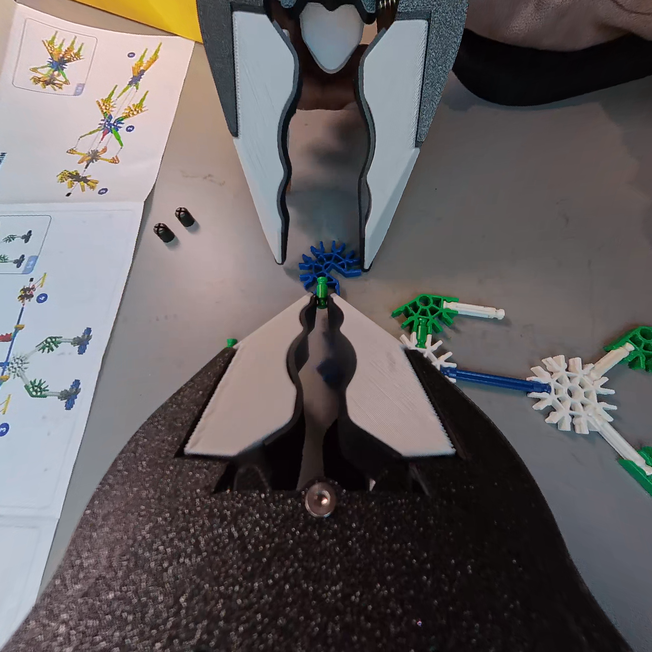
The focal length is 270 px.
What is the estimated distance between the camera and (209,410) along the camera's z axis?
7.4 centimetres

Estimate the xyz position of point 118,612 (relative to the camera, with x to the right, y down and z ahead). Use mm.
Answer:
(-30, 41, 39)

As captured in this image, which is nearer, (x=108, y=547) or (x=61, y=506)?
(x=108, y=547)

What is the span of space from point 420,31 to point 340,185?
0.091 m

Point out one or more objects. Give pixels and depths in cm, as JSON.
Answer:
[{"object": "grey table", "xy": [529, 211], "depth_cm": 17.8}]

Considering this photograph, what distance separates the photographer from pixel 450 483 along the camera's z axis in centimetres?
5.9

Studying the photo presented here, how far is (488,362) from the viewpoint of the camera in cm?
15.0

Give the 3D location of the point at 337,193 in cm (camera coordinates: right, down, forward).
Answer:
(0.8, -9.1, 18.9)

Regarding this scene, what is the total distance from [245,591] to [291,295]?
13.9 cm

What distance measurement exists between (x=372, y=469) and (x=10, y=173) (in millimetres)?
321

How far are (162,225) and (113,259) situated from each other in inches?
1.59

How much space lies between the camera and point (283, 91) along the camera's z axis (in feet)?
0.383

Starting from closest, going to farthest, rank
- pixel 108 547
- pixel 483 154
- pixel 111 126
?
1. pixel 108 547
2. pixel 483 154
3. pixel 111 126

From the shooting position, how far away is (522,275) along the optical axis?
16.4 centimetres

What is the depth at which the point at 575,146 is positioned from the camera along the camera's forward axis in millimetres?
192

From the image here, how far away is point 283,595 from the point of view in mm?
41

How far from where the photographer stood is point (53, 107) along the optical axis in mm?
225

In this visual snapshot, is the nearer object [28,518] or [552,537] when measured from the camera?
[552,537]
